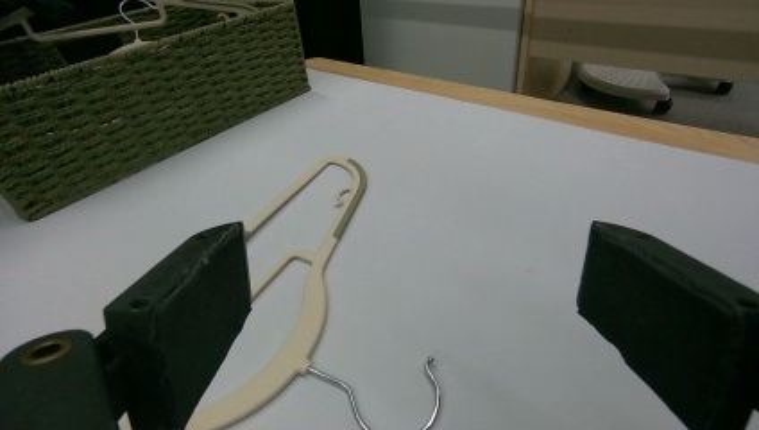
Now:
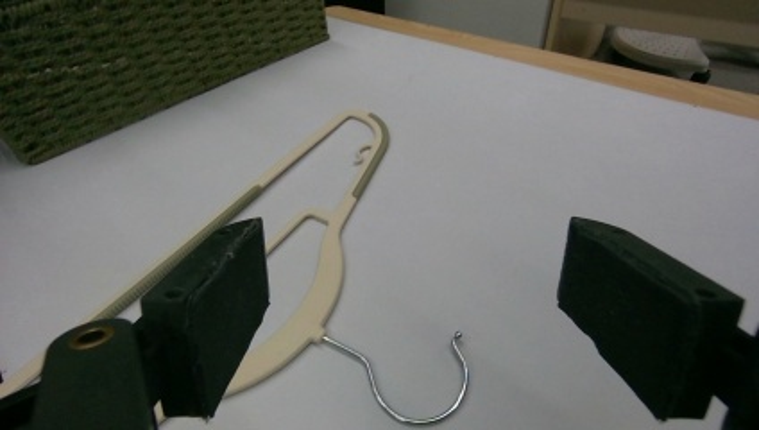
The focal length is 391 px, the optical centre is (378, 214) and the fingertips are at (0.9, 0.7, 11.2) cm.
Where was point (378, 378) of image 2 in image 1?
[360, 404]
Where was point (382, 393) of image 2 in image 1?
[364, 417]
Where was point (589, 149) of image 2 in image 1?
[547, 184]
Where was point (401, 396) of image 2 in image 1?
[382, 419]
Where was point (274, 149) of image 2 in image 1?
[261, 196]
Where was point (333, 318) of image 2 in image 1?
[318, 350]
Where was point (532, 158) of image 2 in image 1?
[497, 194]
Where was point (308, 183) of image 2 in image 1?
[293, 227]
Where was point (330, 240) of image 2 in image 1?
[313, 279]
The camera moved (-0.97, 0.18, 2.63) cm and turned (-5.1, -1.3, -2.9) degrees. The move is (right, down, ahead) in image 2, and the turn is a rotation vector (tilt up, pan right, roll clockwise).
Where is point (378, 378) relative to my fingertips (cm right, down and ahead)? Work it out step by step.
Same point in image 1: (360, 404)
Lens distortion: small
Corrected for the turn = (360, 404) rotated by (5.1, 1.3, 2.9) degrees = (361, 362)
Shift in x = 361 - 378 = -17 px
Pixels from centre = 361 - 378 = -17 px
Depth = (focal length * move right - pixels from centre * move ahead) / shift = (391 * (-0.97) - (-17) * 2.63) / (-17) = (-379.27 - (-44.71)) / (-17) = -334.56 / (-17) = 19.7 cm
Right of the camera = (x - centre x) * depth / focal length = (378 - 378) * 19.7 / 391 = 0.0 cm
Down from the camera = (y - centre y) * depth / focal length = (378 - 214) * 19.7 / 391 = 8.3 cm
From the fingertips = (right, down, depth) - fingertips = (0.0, 8.3, 19.7) - (0.9, 0.7, 11.2) = (-0.9, 7.6, 8.5) cm
If I closed now, would that point be between the fingertips? no
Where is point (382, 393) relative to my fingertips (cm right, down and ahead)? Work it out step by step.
Same point in image 1: (364, 417)
Lens distortion: small
Corrected for the turn = (364, 417) rotated by (5.1, 1.3, 2.9) degrees = (364, 374)
Shift in y = 374 - 393 = -19 px
Pixels from centre = 374 - 214 = 160 px
Depth = (focal length * move down - pixels from centre * move ahead) / shift = (391 * 0.18 - 160 * 2.63) / (-19) = (70.38 - 420.8) / (-19) = -350.42 / (-19) = 18.4 cm
Right of the camera = (x - centre x) * depth / focal length = (382 - 378) * 18.4 / 391 = 0.2 cm
Down from the camera = (y - centre y) * depth / focal length = (393 - 214) * 18.4 / 391 = 8.4 cm
From the fingertips = (right, down, depth) - fingertips = (0.2, 8.4, 18.4) - (0.9, 0.7, 11.2) = (-0.7, 7.7, 7.2) cm
If I closed now, would that point be between the fingertips? no
